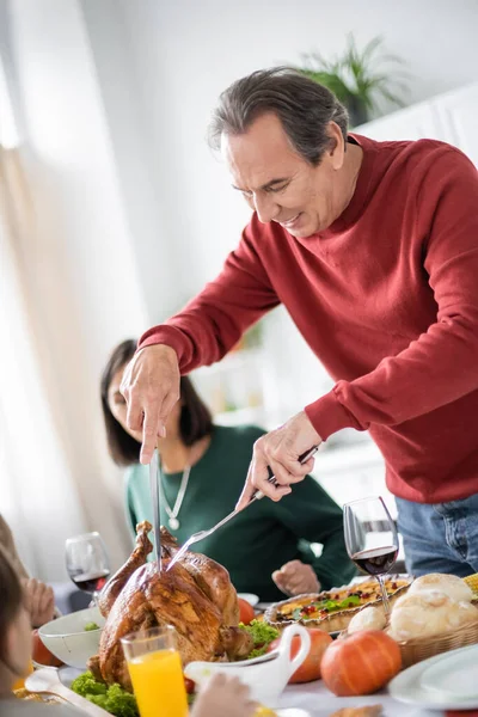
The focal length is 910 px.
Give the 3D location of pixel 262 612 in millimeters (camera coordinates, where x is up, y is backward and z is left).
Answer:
(-482, -1722, -44)

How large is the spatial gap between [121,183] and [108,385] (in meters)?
2.12

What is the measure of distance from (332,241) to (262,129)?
28 centimetres

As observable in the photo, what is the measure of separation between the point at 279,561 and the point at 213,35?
3019mm

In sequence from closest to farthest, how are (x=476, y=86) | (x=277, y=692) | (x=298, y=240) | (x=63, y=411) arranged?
(x=277, y=692) → (x=298, y=240) → (x=476, y=86) → (x=63, y=411)

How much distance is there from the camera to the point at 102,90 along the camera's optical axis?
450 centimetres

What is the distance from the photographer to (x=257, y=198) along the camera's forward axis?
150cm

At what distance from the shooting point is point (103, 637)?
4.15ft

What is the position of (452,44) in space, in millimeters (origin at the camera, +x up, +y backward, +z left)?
(1264, -3658, -860)

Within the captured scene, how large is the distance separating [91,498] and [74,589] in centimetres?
141

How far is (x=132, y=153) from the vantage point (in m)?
4.66

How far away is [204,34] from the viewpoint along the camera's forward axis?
445 cm

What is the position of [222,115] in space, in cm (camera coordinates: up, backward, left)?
(40, -150, 3)

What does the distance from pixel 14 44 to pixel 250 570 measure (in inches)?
127

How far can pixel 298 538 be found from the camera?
7.48 ft

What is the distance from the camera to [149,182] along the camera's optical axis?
4.78 metres

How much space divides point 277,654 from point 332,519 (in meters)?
1.13

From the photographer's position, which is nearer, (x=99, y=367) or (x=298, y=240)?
(x=298, y=240)

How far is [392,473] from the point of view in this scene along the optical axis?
176cm

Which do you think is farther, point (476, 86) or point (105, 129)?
point (105, 129)

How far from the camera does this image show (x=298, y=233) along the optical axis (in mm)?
1636

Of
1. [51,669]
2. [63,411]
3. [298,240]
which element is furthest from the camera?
[63,411]
